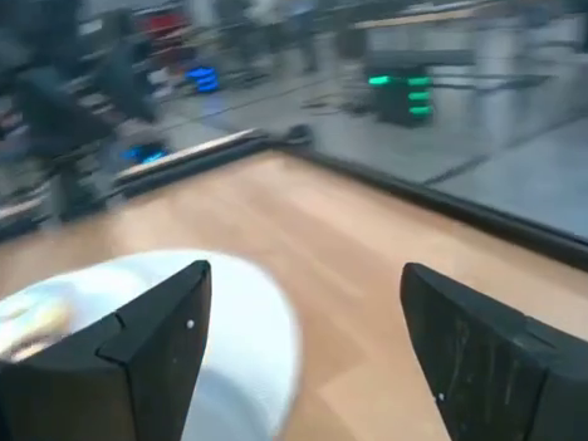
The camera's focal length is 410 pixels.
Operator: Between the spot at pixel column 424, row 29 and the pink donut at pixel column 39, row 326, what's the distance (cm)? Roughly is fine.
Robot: 381 centimeters
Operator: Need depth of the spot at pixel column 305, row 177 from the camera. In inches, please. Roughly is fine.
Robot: 25 inches
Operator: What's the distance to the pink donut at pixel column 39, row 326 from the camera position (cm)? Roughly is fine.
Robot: 35 centimeters
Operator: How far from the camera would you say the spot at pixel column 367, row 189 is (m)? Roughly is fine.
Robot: 0.56 meters
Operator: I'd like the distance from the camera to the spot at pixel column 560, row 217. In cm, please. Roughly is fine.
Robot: 211 centimeters
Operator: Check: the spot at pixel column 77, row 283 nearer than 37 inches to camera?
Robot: yes
